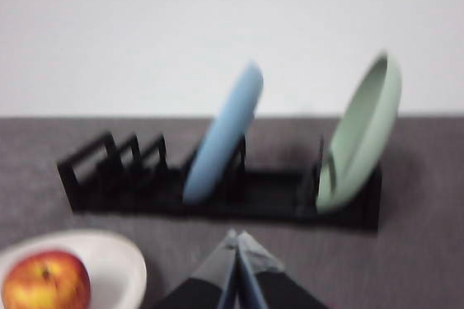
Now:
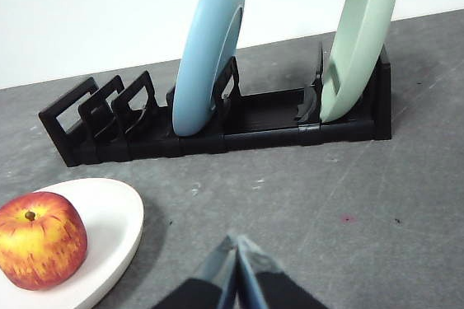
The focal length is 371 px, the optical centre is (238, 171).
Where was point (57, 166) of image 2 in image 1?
[63, 209]
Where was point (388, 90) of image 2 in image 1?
[378, 192]
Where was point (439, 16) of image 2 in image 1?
[428, 118]
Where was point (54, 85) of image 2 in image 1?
[65, 124]
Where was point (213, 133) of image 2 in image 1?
[217, 203]
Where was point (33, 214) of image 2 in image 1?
[48, 273]
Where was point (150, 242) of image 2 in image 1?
[148, 306]
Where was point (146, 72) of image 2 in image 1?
[161, 134]
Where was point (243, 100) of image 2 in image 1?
[247, 175]
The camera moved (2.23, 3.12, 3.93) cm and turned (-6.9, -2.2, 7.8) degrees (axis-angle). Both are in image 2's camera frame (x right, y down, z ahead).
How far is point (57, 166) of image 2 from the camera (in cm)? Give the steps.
Same point in image 1: (63, 209)
Lens distortion: small
Without the rotation = (63, 209) rotated by (6.9, 2.2, -7.8) degrees = (85, 186)
Shift in x = 85 - 57 = 28 px
Pixels from centre = 85 - 238 = -153 px
Depth = (focal length × move right - pixels from centre × move ahead) / shift = (371 × 2.23 - (-153) × 3.93) / 28 = (827.33 - (-601.29)) / 28 = 1428.62 / 28 = 51.0 cm
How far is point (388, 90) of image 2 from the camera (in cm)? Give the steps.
Same point in image 1: (378, 192)
Lens distortion: small
Without the rotation = (378, 192) rotated by (6.9, 2.2, -7.8) degrees = (394, 127)
Shift in y = 127 - 90 = 37 px
Pixels from centre = 127 - 171 = -44 px
Depth = (focal length × move down - pixels from centre × move ahead) / shift = (371 × 3.12 - (-44) × 3.93) / 37 = (1157.52 - (-172.92)) / 37 = 1330.44 / 37 = 36.0 cm
